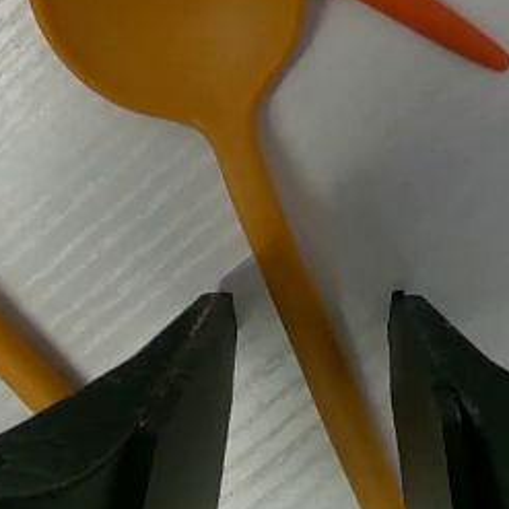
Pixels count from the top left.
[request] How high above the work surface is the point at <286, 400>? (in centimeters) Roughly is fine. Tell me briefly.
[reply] Relative to the work surface, the height of the point at <286, 400> is 0 cm.
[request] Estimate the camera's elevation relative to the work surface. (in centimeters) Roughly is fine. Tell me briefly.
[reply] The lens's height over the work surface is 14 cm.
